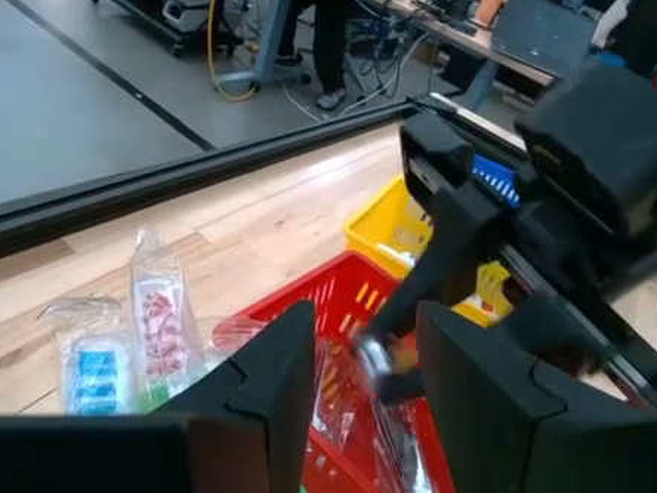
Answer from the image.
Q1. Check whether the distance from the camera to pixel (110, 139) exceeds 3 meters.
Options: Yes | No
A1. No

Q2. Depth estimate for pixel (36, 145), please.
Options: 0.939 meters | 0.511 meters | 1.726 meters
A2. 1.726 meters

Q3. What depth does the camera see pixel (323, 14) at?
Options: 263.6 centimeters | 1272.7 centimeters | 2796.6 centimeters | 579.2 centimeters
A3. 263.6 centimeters

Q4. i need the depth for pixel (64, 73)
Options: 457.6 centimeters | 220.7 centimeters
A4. 220.7 centimeters

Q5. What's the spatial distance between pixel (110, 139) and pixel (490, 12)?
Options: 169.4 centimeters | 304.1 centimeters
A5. 169.4 centimeters

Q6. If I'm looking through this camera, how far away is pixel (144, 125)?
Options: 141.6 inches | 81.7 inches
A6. 81.7 inches

